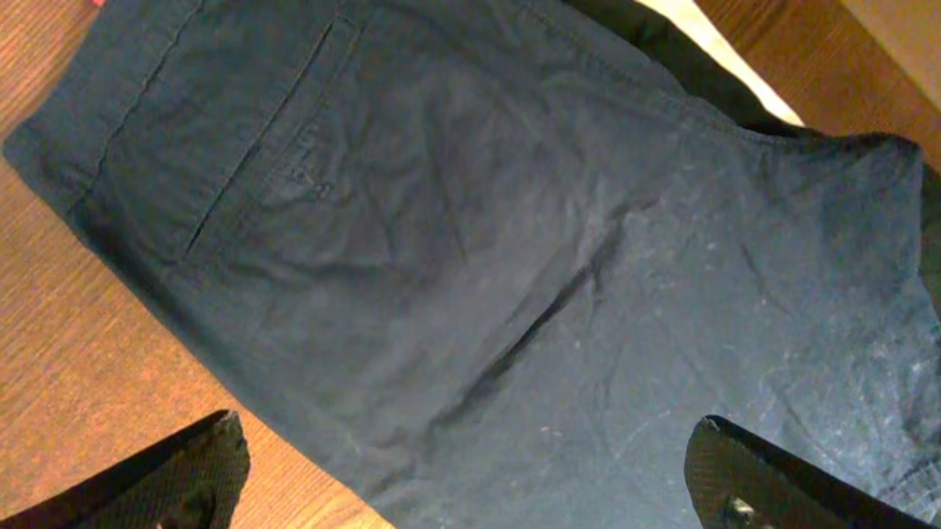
Operator: From the fingertips, how far forward (along the gripper axis) is the navy blue shorts at (x=485, y=234)? (Unit: m)
Robot: 0.17 m.
